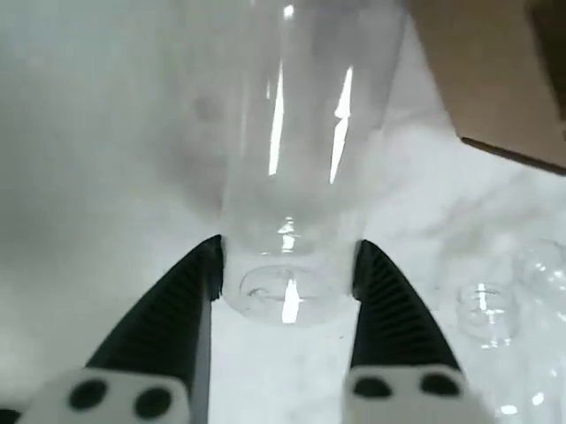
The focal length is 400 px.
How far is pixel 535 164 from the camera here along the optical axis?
4.07 inches

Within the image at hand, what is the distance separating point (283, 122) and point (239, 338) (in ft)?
0.29

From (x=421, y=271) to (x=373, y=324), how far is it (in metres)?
0.07

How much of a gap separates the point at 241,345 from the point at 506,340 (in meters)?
0.11

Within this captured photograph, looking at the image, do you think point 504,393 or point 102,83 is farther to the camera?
point 504,393

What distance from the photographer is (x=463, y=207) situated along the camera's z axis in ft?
0.50

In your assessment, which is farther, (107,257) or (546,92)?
(107,257)

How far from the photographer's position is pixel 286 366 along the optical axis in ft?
0.55

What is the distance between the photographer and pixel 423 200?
15.1 centimetres

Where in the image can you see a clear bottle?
(301, 159)

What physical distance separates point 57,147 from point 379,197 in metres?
0.11

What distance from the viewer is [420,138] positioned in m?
0.14

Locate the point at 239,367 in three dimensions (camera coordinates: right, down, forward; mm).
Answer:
(-16, 66, 166)

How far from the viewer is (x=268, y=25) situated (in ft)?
0.41

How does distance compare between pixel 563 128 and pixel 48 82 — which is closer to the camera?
pixel 563 128

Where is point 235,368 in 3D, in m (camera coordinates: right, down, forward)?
(-0.017, 0.067, 0.166)

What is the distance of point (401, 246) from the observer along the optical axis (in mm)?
156

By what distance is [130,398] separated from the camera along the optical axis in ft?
0.23
